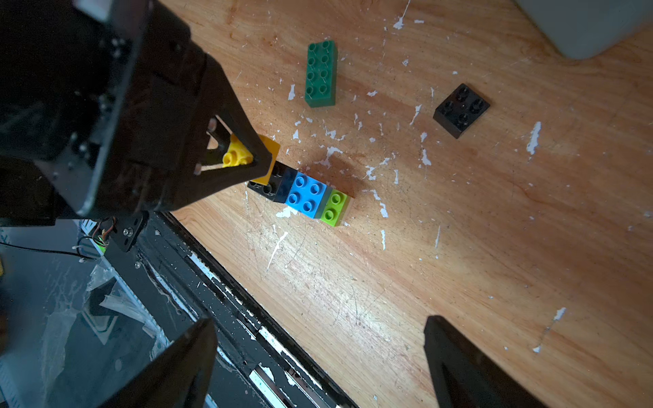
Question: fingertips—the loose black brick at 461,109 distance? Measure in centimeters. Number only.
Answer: 21.4

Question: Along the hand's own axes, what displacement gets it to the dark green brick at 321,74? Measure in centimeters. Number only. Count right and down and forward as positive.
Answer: (-0.1, -9.0, 22.4)

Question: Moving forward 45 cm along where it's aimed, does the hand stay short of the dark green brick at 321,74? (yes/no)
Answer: no

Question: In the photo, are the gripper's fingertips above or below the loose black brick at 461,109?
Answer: below

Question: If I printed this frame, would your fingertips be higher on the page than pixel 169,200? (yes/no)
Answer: no

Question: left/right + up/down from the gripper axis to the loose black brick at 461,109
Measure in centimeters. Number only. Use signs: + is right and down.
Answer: (12.8, -6.3)

